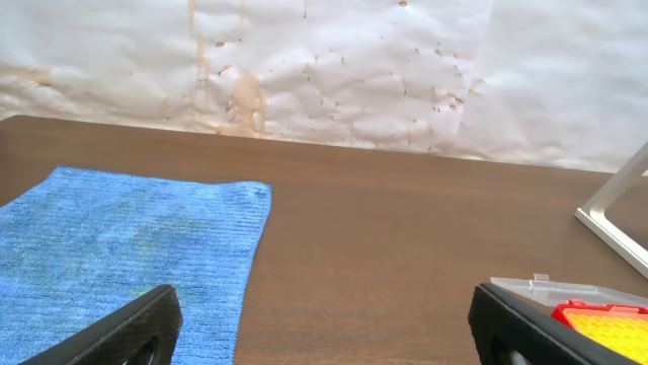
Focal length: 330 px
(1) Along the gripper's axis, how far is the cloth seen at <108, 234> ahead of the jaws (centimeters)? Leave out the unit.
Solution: 20.2
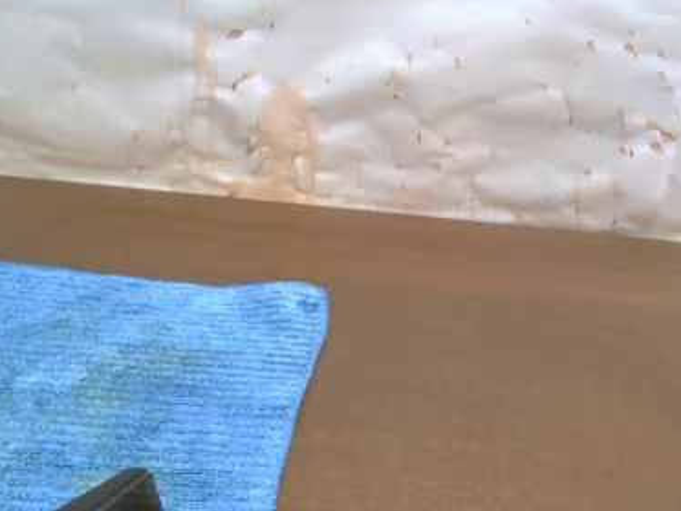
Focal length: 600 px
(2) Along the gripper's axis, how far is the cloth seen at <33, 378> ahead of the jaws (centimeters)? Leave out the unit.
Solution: 20.2
